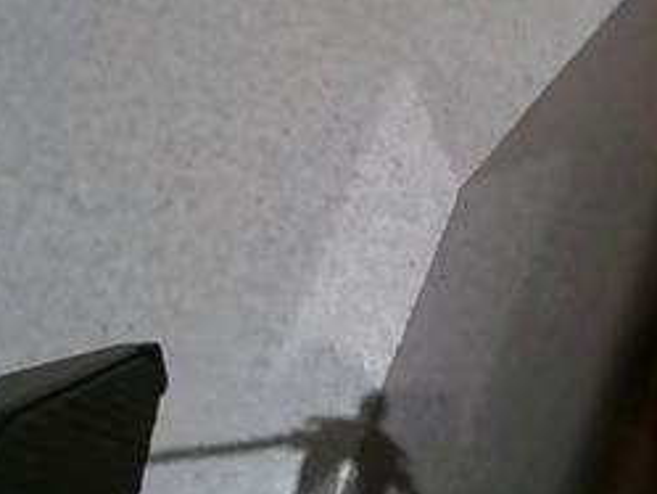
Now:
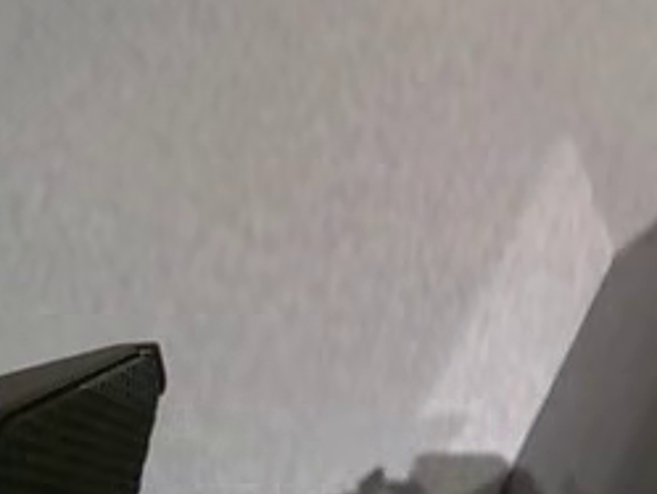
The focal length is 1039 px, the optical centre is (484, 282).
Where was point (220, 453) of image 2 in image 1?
hidden
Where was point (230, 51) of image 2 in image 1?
[39, 8]
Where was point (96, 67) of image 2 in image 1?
out of view
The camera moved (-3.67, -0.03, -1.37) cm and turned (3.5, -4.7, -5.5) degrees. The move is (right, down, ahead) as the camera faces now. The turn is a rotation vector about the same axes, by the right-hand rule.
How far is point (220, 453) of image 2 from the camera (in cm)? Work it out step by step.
Same point in image 1: hidden, so can't triangulate
Depth by eye ≈ 55.1 cm
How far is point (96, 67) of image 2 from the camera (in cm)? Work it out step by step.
Same point in image 1: out of view, so can't triangulate
Depth by eye ≈ 62.5 cm
